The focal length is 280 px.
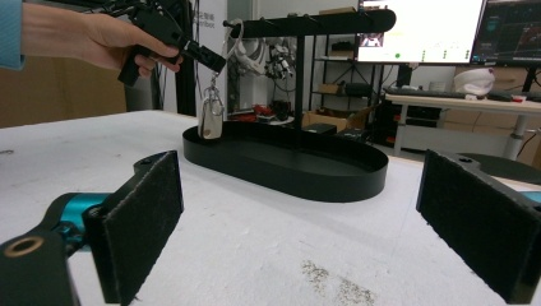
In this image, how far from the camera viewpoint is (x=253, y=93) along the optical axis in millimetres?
2920

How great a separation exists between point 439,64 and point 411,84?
135.0cm

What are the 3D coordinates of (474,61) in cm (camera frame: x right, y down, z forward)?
(107.8, -48.1, 145.4)

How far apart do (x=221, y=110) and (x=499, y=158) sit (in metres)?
1.121

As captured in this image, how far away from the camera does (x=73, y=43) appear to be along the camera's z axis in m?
0.336

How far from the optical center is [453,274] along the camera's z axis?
18.9 cm

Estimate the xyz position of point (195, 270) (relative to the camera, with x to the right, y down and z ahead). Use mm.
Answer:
(-50, 80, 186)

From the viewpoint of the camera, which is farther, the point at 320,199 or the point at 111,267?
the point at 320,199

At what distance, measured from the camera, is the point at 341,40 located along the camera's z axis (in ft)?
9.821

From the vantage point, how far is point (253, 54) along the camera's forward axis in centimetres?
280.2

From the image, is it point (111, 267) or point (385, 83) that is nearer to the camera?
point (111, 267)

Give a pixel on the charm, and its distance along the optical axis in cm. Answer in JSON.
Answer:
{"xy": [211, 120], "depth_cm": 43.2}

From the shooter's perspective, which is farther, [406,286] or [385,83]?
[385,83]

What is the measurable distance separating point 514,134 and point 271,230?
1.782 metres

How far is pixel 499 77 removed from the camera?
2132mm

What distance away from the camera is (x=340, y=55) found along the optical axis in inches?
118.16

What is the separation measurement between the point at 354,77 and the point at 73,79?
2.664 meters

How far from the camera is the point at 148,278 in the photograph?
178mm
